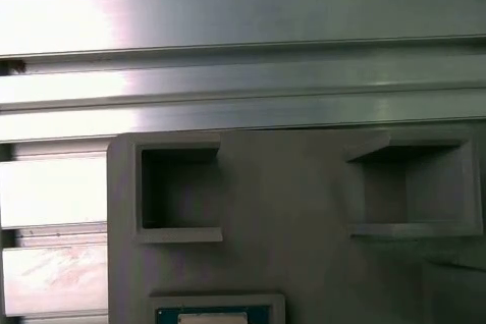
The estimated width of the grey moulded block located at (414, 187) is 0.050 meters.
